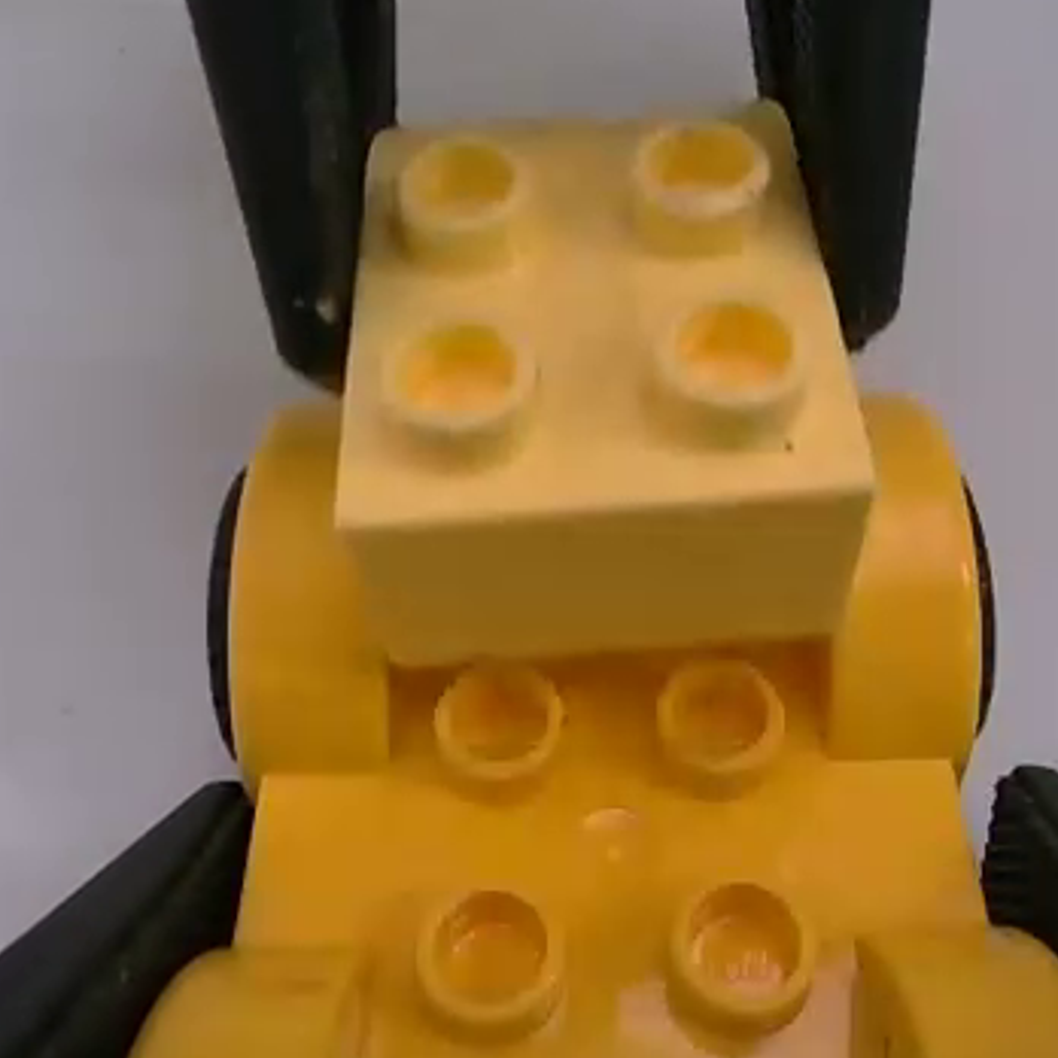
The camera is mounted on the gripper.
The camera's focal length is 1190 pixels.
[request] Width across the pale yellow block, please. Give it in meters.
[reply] approx. 0.032 meters
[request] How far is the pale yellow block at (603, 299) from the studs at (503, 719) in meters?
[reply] approx. 0.032 meters
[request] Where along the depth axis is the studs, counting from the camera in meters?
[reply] approx. 0.087 meters
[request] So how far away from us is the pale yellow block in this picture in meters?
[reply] approx. 0.080 meters
